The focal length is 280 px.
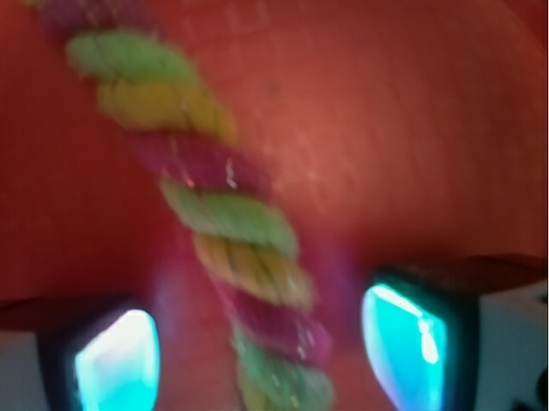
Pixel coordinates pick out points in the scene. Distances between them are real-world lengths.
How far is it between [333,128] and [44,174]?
0.082 metres

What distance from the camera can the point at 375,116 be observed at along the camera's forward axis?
0.259 ft

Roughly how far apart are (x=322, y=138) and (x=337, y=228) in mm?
26

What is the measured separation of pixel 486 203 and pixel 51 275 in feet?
0.431

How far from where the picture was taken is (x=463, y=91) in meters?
0.079

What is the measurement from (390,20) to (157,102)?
69 millimetres

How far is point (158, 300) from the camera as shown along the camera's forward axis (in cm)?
7.2

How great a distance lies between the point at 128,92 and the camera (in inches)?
2.90

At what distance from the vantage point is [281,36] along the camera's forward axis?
0.075m

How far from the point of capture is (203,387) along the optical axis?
0.077 metres

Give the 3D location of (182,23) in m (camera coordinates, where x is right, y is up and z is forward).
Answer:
(-0.021, 0.050, 0.073)

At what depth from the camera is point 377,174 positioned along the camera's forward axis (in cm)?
8.1

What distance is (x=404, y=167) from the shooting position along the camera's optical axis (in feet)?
0.265

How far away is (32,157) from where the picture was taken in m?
0.075

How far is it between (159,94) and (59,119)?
1.16 inches

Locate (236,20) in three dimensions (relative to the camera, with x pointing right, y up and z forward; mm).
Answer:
(-7, 51, 74)

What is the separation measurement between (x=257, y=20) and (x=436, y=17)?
5.2 cm

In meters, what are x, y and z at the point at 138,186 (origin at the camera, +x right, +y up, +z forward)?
(-0.032, 0.006, 0.073)
